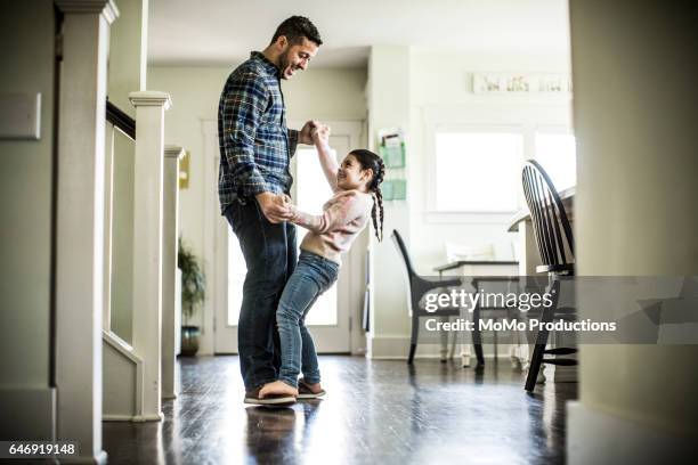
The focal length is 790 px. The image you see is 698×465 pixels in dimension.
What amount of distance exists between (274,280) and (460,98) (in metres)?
4.12

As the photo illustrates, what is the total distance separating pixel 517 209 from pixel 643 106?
503cm

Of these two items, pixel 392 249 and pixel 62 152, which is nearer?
pixel 62 152

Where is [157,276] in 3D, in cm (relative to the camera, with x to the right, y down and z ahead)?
(-56, 13, 229)

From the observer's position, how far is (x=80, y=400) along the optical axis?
1547 millimetres

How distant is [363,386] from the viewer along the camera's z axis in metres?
3.43

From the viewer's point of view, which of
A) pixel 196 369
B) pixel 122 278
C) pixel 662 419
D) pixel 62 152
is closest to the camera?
pixel 662 419

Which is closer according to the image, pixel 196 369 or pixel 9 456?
pixel 9 456

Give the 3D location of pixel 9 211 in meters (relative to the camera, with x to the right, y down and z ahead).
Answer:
(-0.67, -0.04, 1.56)

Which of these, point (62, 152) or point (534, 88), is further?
point (534, 88)

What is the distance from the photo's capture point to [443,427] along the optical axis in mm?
2156

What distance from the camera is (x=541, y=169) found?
9.66 feet

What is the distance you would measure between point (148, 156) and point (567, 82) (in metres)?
4.81

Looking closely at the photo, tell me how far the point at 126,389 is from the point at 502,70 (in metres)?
4.90

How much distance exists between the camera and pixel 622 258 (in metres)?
1.45

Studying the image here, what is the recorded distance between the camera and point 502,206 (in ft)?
21.1

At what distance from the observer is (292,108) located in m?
6.68

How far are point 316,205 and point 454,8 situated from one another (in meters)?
2.08

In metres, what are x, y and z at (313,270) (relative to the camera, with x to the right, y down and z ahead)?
(-0.12, 0.13, 2.69)

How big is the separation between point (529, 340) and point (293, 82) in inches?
144

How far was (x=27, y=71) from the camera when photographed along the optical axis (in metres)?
1.57

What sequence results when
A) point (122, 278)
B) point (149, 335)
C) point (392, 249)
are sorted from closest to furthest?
point (149, 335)
point (122, 278)
point (392, 249)

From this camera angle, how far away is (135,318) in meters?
2.30
